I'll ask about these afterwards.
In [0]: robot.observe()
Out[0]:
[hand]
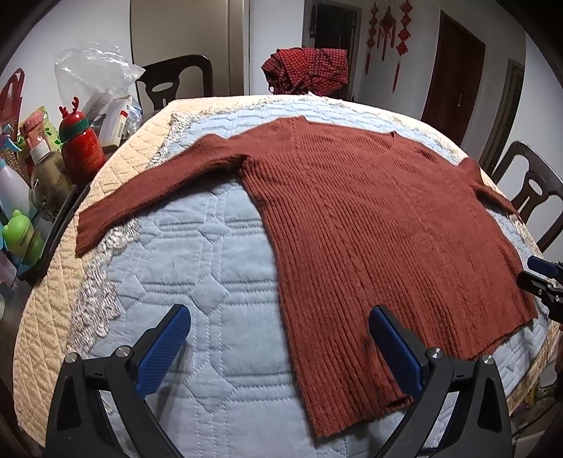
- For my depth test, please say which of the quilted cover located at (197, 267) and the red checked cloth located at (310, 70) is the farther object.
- the red checked cloth
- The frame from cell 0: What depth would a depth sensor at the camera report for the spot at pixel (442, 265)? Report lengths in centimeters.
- 14 centimetres
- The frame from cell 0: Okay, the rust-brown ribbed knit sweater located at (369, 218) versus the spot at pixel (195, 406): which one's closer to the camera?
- the spot at pixel (195, 406)
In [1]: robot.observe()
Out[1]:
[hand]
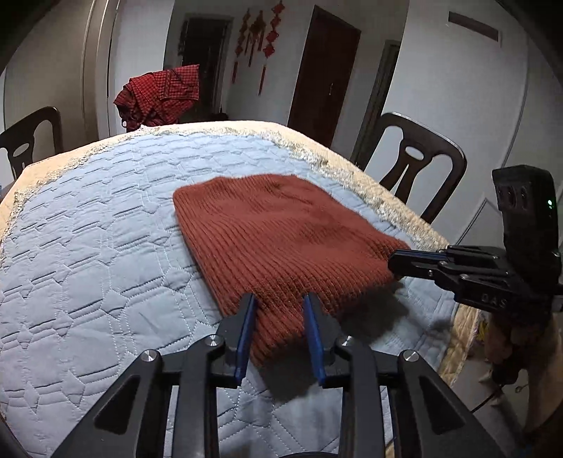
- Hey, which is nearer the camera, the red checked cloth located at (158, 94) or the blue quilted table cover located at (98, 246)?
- the blue quilted table cover
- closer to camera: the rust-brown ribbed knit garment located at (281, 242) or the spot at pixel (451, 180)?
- the rust-brown ribbed knit garment located at (281, 242)
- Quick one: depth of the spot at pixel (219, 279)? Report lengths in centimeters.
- 13 centimetres
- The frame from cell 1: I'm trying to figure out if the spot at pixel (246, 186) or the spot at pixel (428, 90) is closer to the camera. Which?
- the spot at pixel (246, 186)
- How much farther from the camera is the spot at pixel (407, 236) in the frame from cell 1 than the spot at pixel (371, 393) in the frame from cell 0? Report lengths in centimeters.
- 18 centimetres
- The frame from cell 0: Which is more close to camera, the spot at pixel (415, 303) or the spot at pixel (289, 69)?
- the spot at pixel (415, 303)
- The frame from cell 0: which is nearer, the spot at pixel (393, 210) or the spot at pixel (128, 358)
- the spot at pixel (128, 358)
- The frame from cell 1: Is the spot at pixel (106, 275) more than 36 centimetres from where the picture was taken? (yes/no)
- no
